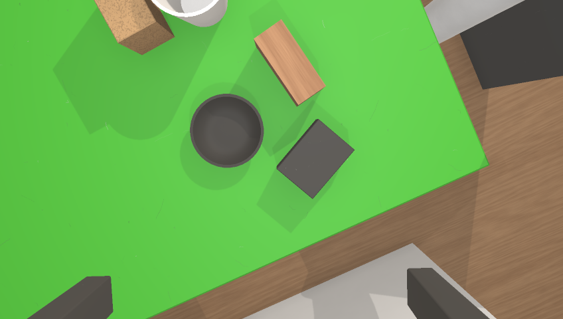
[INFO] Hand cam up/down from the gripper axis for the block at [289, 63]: up
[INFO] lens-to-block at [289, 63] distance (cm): 39
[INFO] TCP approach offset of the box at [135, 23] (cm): 25
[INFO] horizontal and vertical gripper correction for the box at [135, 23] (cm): 13 left, 14 up
